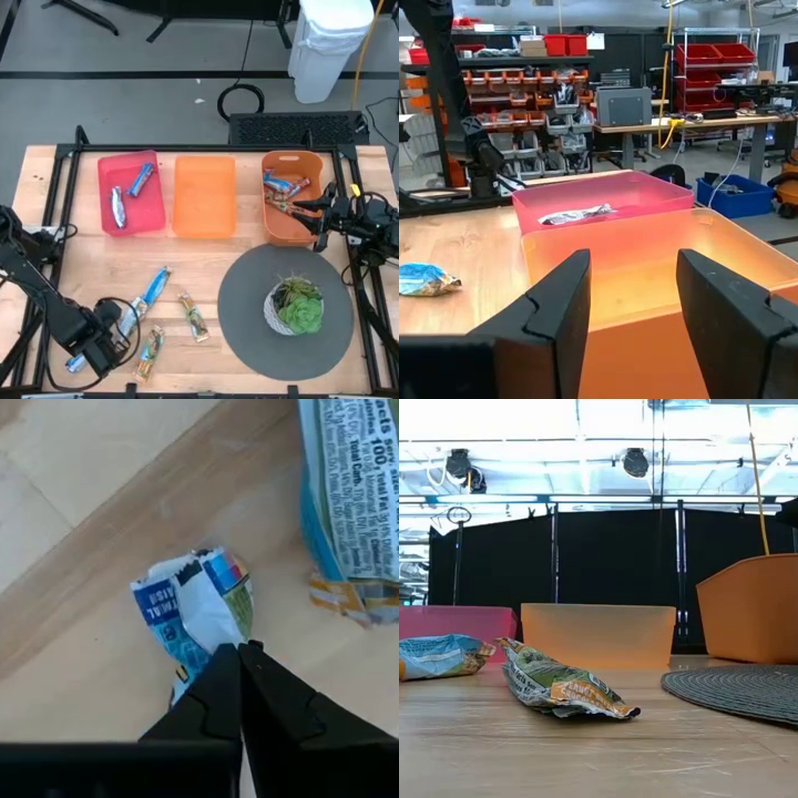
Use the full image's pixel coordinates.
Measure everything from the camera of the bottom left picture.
Prompt: Gripper needs to face the blue-and-white granola bar located at [194, 608]. What's the shift across and up/down (cm)? No need to be exact.
Response: 1 centimeter to the left / 1 centimeter up

Prompt: For this image, determine the depth of the blue-and-white granola bar located at [194, 608]. Give it in cm. No need to be exact.
Response: 12 centimeters

